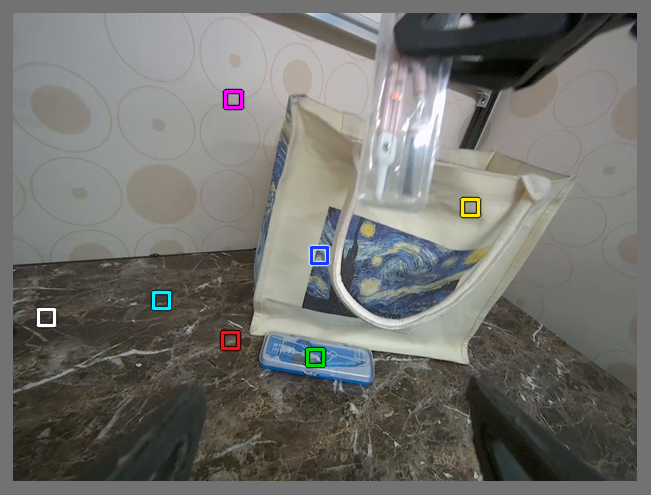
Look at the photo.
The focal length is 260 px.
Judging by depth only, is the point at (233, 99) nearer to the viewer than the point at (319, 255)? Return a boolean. False
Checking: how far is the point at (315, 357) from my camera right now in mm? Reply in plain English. The camera is 360 millimetres from the point at (315, 357).
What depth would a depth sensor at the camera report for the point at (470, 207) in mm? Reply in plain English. The point at (470, 207) sits about 281 millimetres away.
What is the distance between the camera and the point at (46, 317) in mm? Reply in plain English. Depth: 346 millimetres.
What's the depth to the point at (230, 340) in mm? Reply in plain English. 373 millimetres from the camera.
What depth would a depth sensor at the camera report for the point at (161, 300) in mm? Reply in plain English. About 406 millimetres from the camera.
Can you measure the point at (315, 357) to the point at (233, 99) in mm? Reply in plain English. About 421 millimetres.
